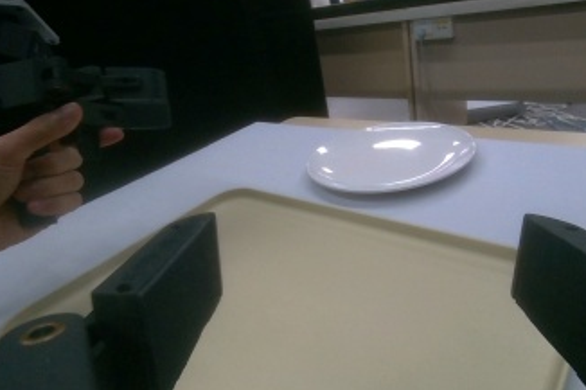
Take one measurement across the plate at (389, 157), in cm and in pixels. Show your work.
Real size ≈ 19.2 cm
Opposite edges: (310, 158), (471, 158)
Size in the image = 471 - 310 = 161 px
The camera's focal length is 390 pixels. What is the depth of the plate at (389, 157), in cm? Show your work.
Distance = focal length × real size / size in the image = 390 × 19.2 / 161 = 46.5 cm
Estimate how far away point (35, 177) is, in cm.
28.8
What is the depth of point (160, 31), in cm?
66.5
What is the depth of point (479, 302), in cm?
26.2
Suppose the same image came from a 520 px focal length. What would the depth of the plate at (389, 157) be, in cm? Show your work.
Distance = focal length × real size / size in the image = 520 × 19.2 / 161 = 62.0 cm
